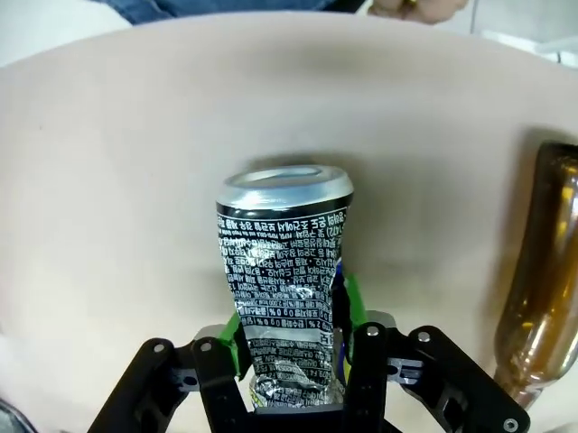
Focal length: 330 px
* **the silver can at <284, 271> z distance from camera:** 110mm
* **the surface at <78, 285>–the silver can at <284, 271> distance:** 152mm
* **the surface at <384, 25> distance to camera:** 121mm
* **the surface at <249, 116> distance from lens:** 138mm
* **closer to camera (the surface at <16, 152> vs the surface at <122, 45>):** the surface at <122, 45>
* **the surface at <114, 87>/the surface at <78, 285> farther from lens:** the surface at <78, 285>
